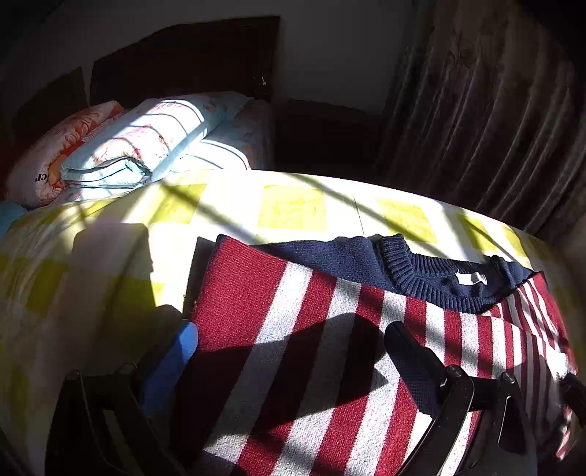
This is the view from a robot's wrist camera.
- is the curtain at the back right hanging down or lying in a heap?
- hanging down
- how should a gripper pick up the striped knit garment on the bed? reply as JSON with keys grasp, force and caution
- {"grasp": "pinch a fold of fabric near an edge", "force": "gentle but firm", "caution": "lift slowly so the knit doesn't snag or stretch"}
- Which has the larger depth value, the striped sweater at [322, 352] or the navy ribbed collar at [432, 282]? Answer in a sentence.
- Seen from the camera, of the striped sweater at [322, 352] and the navy ribbed collar at [432, 282] the further one is the navy ribbed collar.
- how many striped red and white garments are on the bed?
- just one
